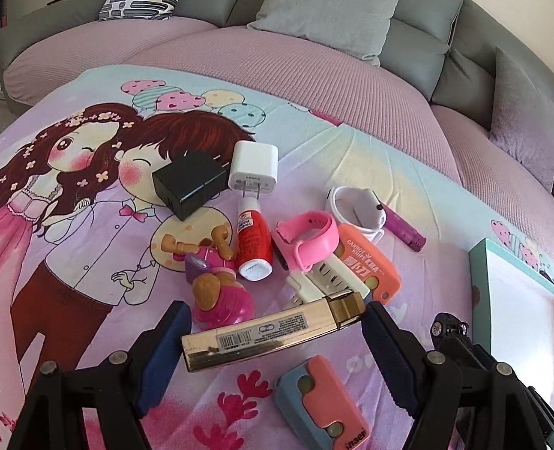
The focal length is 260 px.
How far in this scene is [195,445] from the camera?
11.1 centimetres

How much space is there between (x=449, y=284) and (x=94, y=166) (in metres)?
0.379

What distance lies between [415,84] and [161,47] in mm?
791

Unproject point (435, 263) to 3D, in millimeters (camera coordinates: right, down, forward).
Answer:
(165, 39, 236)

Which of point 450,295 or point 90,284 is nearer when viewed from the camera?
point 90,284

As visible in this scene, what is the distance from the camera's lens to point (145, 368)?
0.065 metres

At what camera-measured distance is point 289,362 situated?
0.158m

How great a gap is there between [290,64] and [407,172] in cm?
33.0

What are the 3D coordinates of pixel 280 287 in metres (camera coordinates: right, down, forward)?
(0.003, 0.046, 0.191)

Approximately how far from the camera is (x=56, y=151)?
0.208m

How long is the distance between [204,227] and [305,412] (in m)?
0.156

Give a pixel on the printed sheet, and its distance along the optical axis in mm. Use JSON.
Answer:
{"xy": [61, 262], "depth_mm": 154}

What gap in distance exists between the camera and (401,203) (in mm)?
274

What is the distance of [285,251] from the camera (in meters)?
0.166

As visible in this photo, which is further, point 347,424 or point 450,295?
point 450,295

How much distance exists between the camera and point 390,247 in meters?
0.237

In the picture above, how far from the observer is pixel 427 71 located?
2.269 ft

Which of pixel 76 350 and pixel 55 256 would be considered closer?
pixel 76 350
